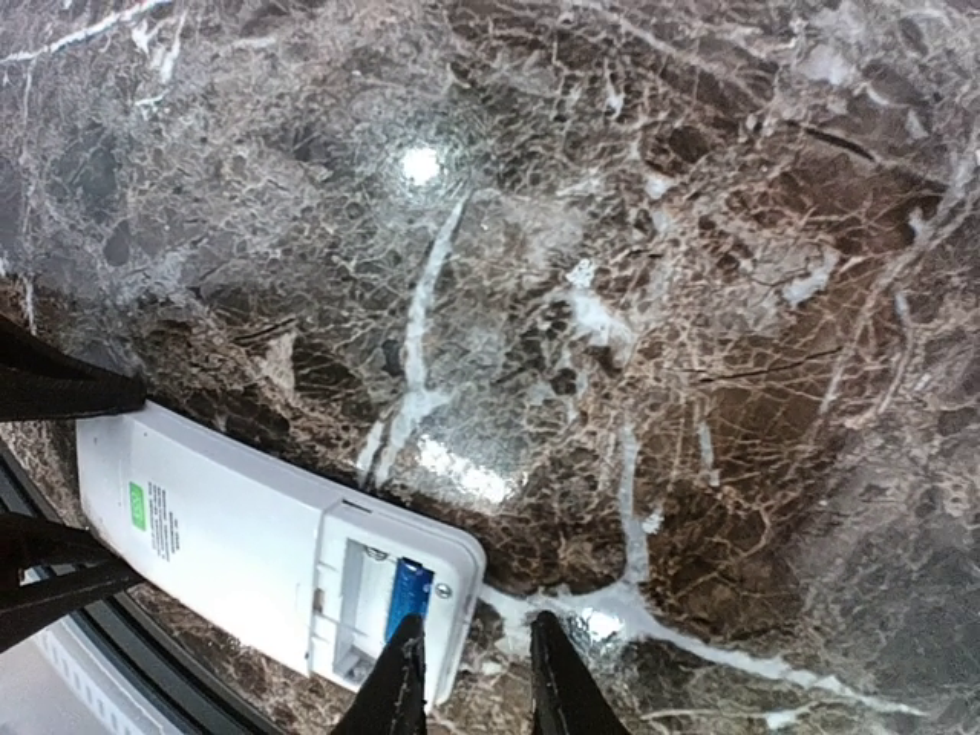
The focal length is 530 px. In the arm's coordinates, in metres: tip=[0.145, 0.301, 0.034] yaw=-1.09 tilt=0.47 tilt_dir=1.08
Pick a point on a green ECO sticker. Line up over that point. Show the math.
Green ECO sticker: at (138, 504)
Spot straight below the gripper: (506, 582)
Offset right in the picture ~ -0.106 m
Offset up in the picture ~ 0.010 m
Picture right, in the arm's axes = (cos(yaw), sin(yaw)) = (cos(-1.09), sin(-1.09)) = (0.462, -0.887)
Picture up, in the arm's axes = (-sin(yaw), cos(yaw)) = (0.887, 0.462)
Move = offset right * picture right + offset up * picture up = -0.106 * (0.462, -0.887) + 0.010 * (0.887, 0.462) = (-0.040, 0.099) m
Goal = tip + move = (0.145, 0.301) + (-0.040, 0.099) = (0.105, 0.400) m
Length of the move = sqrt((-0.040)**2 + 0.099**2) = 0.107 m
Lined up before the move (within 0.02 m)? 0.107 >= 0.02, so no
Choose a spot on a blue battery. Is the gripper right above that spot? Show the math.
Blue battery: at (414, 581)
Spot straight below the gripper: (506, 582)
Offset right in the picture ~ -0.018 m
Offset up in the picture ~ 0.004 m
Picture right, in the arm's axes = (cos(yaw), sin(yaw)) = (cos(-1.09), sin(-1.09)) = (0.462, -0.887)
Picture up, in the arm's axes = (-sin(yaw), cos(yaw)) = (0.887, 0.462)
Move = offset right * picture right + offset up * picture up = -0.018 * (0.462, -0.887) + 0.004 * (0.887, 0.462) = (-0.005, 0.018) m
Goal = tip + move = (0.145, 0.301) + (-0.005, 0.018) = (0.140, 0.319) m
Length of the move = sqrt((-0.005)**2 + 0.018**2) = 0.019 m
Lined up (within 0.02 m)? 0.019 < 0.02, so yes
